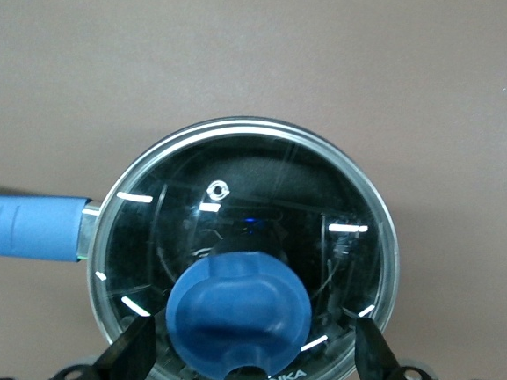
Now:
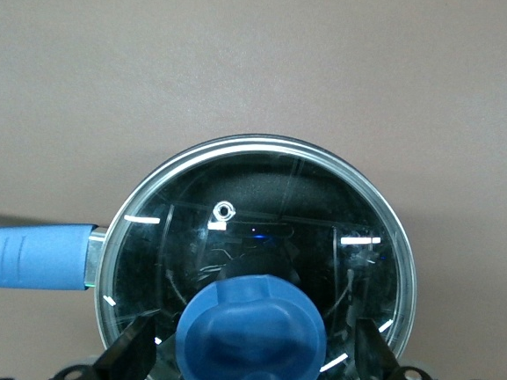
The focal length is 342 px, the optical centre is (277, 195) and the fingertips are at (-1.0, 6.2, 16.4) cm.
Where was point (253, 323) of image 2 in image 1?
[242, 297]
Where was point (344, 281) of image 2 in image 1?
[330, 264]
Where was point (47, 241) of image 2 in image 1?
[41, 212]
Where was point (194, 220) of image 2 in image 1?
[189, 197]
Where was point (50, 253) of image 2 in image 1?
[44, 224]
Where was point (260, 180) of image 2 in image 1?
[253, 164]
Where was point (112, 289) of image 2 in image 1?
[105, 262]
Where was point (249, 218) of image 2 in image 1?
[241, 201]
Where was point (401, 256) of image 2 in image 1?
[386, 244]
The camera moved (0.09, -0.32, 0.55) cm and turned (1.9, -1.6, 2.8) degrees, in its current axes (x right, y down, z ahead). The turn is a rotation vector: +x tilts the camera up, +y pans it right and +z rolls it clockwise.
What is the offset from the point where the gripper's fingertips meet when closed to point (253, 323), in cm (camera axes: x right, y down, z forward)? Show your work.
Match in image 1: (242, 297)
Lens distortion: small
Without the rotation = (242, 297) rotated by (-1.9, 1.6, -2.8) degrees = (257, 311)
Parallax in y = 311 - 323 = -12 px
Pixels from centre = 311 - 195 = 116 px
Depth = (focal length × move down - pixels from centre × move ahead) / parallax = (342 × (-0.32) - 116 × 0.55) / (-12) = (-109.44 - 63.8) / (-12) = -173.24 / (-12) = 14.4 cm
Right of the camera = (x - centre x) × depth / focal length = (253 - 277) × 14.4 / 342 = -1.0 cm
Down from the camera = (y - centre y) × depth / focal length = (323 - 195) × 14.4 / 342 = 5.4 cm
Offset = (right, down, depth) - fingertips = (-1.0, 5.4, 14.4) - (-1.0, 6.2, 16.4) = (0.0, -0.8, -2.0) cm
If I closed now, would that point be between the fingertips? yes
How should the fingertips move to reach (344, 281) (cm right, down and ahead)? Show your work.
Match in image 1: (330, 264)
Lens distortion: small
Without the rotation = (330, 264) rotated by (-1.9, 1.6, -2.8) degrees = (344, 273)
Parallax in y = 273 - 281 = -8 px, too small to triangulate
Depth by eye ≈ 18.5 cm
Right of the camera = (x - centre x) × depth / focal length = (344 - 277) × 18.5 / 342 = 3.6 cm
Down from the camera = (y - centre y) × depth / focal length = (281 - 195) × 18.5 / 342 = 4.7 cm
Offset = (right, down, depth) - fingertips = (3.6, 4.7, 18.5) - (-1.0, 6.2, 16.4) = (4.6, -1.5, 2.1) cm
If I closed now, would that point be between the fingertips? no
